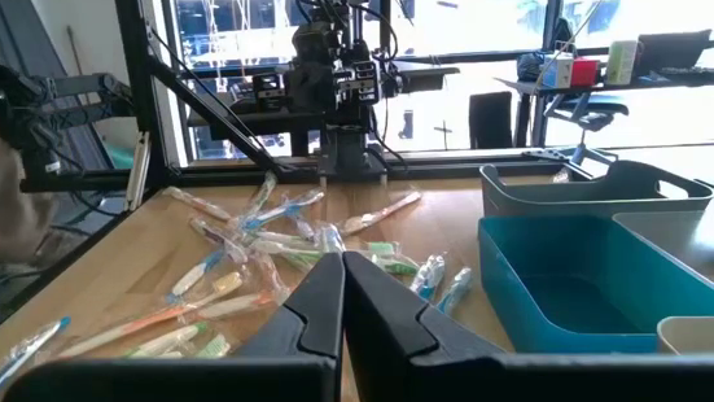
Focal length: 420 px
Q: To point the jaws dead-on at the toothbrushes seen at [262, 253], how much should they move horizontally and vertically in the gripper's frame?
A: Left: 6.4 centimeters / down: 18.2 centimeters.
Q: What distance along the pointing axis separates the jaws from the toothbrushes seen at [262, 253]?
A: Approx. 33.9 centimeters.
